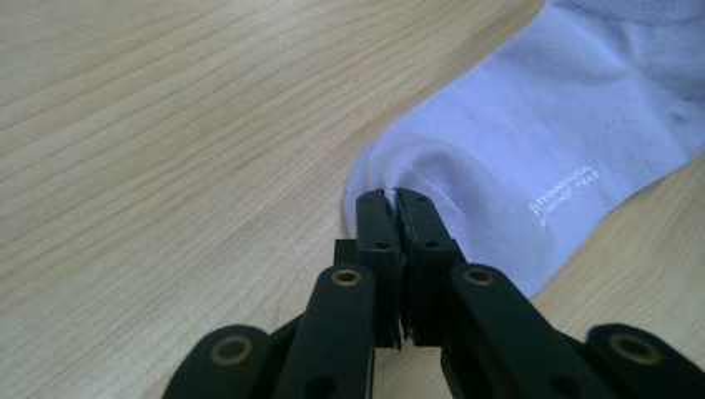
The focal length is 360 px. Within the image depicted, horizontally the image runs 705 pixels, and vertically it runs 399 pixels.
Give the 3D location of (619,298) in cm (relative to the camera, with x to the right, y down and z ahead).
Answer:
(10.3, 3.8, 13.8)

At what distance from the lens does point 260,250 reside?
12.9 centimetres

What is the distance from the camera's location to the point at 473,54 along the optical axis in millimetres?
178

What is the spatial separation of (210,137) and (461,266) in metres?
0.112

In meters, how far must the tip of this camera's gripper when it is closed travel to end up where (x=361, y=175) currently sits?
0.031

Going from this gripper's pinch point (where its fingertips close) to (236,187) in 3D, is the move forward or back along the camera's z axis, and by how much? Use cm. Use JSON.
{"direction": "forward", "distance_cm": 2.6}

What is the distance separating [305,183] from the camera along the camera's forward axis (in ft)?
0.462

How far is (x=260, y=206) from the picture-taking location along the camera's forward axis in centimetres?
13.5

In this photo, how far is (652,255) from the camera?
0.483 ft

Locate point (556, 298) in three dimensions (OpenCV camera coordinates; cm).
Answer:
(7.4, 3.6, 13.0)

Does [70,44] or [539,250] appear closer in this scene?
[539,250]

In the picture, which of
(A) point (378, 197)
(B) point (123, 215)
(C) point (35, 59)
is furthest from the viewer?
(C) point (35, 59)

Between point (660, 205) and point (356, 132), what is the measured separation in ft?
0.450

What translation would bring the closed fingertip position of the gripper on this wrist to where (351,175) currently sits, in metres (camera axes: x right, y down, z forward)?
(-0.010, -0.012, 0.032)

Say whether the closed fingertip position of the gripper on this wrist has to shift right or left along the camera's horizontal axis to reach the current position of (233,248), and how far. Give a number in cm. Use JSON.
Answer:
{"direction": "left", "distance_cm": 5.2}

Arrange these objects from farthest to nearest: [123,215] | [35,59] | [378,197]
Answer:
[35,59] > [123,215] > [378,197]

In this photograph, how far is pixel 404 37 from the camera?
0.177 meters

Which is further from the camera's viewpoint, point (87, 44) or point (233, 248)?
point (87, 44)

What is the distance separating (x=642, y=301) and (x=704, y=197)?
0.065 meters

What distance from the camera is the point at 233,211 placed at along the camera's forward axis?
0.437 feet

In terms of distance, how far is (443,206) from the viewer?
0.388 ft

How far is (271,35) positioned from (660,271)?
7.67 inches

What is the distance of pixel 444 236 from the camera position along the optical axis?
0.081 metres

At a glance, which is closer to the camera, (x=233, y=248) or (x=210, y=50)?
(x=233, y=248)

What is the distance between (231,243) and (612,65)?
18.1cm

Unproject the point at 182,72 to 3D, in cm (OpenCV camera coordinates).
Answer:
(-7.3, -5.5, 15.4)
